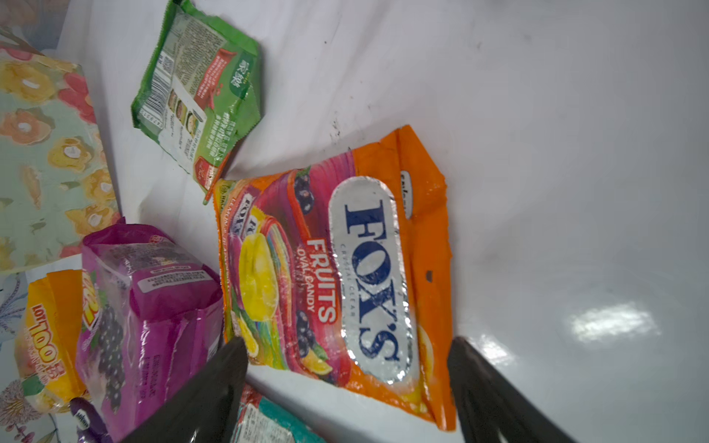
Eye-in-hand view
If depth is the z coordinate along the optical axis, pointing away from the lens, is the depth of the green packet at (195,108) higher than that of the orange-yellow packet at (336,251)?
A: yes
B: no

A: yes

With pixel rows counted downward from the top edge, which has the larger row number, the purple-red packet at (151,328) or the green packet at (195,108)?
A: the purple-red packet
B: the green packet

A: the purple-red packet

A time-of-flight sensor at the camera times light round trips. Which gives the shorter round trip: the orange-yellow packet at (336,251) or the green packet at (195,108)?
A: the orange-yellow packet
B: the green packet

A: the orange-yellow packet

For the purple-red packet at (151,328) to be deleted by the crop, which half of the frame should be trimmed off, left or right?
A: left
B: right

A: left

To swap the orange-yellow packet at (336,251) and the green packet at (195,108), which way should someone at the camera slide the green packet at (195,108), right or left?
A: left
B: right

B: right

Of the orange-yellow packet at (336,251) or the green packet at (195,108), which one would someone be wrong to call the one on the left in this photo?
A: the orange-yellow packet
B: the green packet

A: the orange-yellow packet

